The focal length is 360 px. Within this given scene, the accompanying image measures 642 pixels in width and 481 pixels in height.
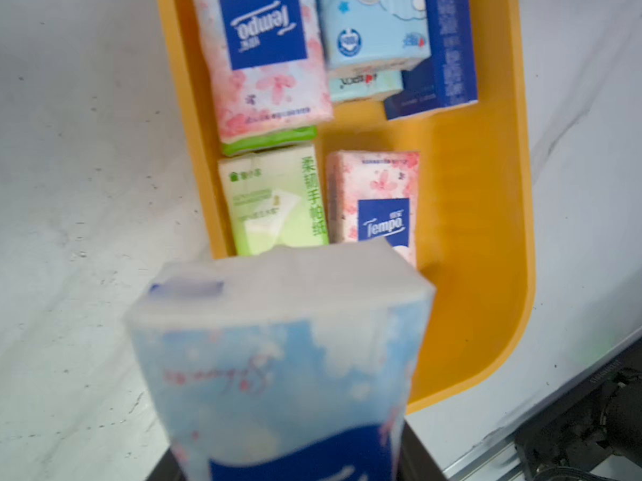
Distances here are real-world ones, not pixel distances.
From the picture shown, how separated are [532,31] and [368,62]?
166mm

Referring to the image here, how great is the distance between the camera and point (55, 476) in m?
0.19

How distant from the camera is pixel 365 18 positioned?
6.04 inches

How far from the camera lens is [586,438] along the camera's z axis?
33.2cm

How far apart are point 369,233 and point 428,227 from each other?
0.07 meters

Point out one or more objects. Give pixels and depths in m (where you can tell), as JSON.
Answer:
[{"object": "blue-pink packet", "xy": [282, 370]}, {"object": "pink-white packet", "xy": [257, 32], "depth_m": 0.138}]

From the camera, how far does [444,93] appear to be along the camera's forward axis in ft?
0.58

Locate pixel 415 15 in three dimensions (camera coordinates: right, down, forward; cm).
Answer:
(4.1, -9.4, 16.1)

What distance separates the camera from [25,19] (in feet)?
0.49

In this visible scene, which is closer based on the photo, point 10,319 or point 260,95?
point 260,95

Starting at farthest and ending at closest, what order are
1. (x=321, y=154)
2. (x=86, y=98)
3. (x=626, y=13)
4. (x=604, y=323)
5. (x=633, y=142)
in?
1. (x=604, y=323)
2. (x=633, y=142)
3. (x=626, y=13)
4. (x=321, y=154)
5. (x=86, y=98)

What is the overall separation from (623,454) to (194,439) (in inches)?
15.43

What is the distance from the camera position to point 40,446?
188 mm

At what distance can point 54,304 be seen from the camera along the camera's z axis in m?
0.18

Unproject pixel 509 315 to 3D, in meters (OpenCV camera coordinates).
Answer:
(0.099, 0.037, 0.209)

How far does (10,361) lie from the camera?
0.574 ft

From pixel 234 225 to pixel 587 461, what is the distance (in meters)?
0.36

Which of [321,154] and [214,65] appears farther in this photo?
[321,154]
